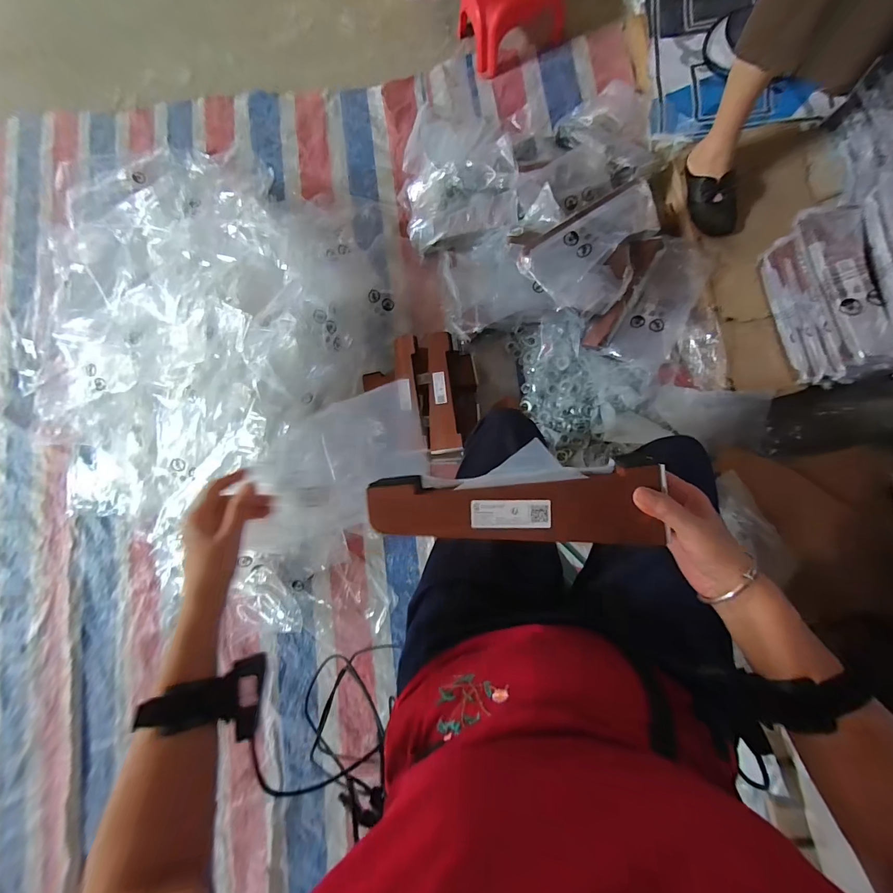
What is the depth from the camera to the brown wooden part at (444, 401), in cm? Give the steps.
Edges: (432, 334), (446, 452)
Actual size across the line of sight ≈ 29.8 cm
Size in the image = √((446 − 432)² + (452 − 334)²) = 119 px
Focal length ≈ 380 px
Distance from the camera = focal length × actual size ÷ size in the image = 380 × 29.8 ÷ 119 = 95.2 cm
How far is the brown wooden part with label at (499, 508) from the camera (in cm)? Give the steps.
Edges: (367, 489), (662, 489)
Actual size across the line of sight ≈ 31.9 cm
Size in the image = 662 − 367 = 295 px
Distance from the camera = focal length × actual size ÷ size in the image = 380 × 31.9 ÷ 295 = 41.1 cm
